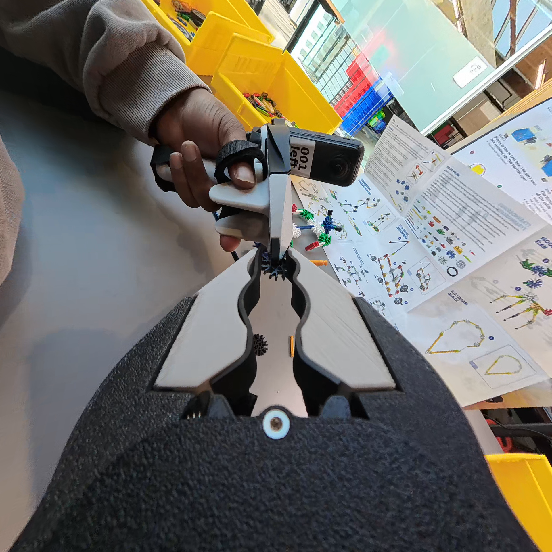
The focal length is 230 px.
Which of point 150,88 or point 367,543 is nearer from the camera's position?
point 367,543

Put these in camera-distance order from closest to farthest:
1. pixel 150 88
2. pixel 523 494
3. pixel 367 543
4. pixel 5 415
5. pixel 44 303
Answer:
pixel 367 543 < pixel 5 415 < pixel 44 303 < pixel 150 88 < pixel 523 494

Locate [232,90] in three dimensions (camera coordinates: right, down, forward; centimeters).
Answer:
(-7.3, -31.4, 39.2)

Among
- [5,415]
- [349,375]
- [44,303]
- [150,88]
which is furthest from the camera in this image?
[150,88]

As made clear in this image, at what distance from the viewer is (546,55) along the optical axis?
3304 mm

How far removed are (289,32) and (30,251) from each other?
19.995ft

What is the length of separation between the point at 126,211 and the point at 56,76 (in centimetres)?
14.6

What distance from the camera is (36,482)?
4.87 inches

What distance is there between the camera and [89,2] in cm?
17.2

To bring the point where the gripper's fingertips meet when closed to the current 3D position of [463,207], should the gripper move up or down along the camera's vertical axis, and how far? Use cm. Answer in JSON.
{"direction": "up", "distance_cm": 10.8}

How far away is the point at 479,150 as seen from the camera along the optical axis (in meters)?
0.456

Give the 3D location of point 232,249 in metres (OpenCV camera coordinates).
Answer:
(-0.036, -0.022, 0.190)

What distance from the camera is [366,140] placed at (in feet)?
15.662

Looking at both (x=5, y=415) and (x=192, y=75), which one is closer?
(x=5, y=415)

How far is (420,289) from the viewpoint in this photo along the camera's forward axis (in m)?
0.483

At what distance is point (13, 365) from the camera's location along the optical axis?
0.137 metres

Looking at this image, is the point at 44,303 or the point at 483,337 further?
the point at 483,337

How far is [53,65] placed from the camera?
0.198 metres

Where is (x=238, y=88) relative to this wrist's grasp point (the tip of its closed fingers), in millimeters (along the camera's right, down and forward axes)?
(-78, -376, 330)

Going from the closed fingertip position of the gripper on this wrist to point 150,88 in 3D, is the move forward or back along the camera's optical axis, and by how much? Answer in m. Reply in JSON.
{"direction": "forward", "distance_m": 0.045}

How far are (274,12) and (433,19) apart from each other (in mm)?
2696

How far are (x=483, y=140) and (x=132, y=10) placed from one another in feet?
1.935

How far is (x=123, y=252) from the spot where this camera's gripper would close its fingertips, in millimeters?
147

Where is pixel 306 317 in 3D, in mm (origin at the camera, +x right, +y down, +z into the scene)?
(11, 16, 87)

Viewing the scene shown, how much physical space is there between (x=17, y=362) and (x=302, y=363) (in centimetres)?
17.8

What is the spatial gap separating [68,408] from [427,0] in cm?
576.4

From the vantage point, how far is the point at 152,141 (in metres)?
0.221
